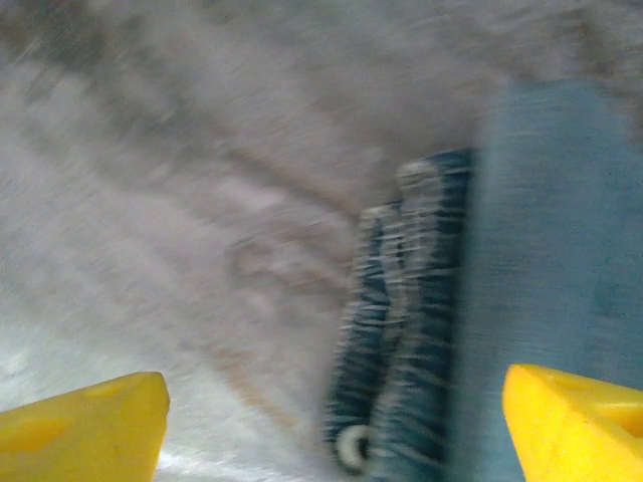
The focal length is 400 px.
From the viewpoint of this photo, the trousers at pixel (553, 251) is 179 millimeters away.
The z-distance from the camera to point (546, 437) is 76 millimeters.
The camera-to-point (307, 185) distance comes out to 241 millimeters.
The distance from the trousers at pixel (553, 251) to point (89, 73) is 255 millimeters.
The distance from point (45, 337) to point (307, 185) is 165 millimeters.
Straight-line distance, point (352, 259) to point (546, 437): 175 millimeters.
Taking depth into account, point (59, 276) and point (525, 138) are 243 millimeters apart.
